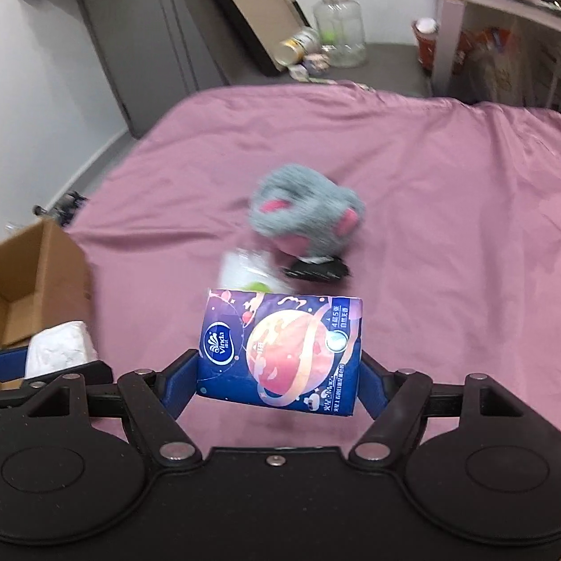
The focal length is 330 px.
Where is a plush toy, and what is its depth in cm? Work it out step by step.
Pixel: (309, 215)
Opposite edges: (290, 276), (317, 172)
Span in pixels = sqrt((317 - 290)^2 + (276 - 172)^2) = 107 px
True span: about 9.5 cm
Depth = focal length * true span / span in pixels = 330 * 9.5 / 107 = 29.3 cm
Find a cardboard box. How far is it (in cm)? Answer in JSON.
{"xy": [27, 286], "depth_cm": 34.5}
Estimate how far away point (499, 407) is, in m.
0.070
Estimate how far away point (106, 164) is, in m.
1.424
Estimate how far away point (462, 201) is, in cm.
32.2
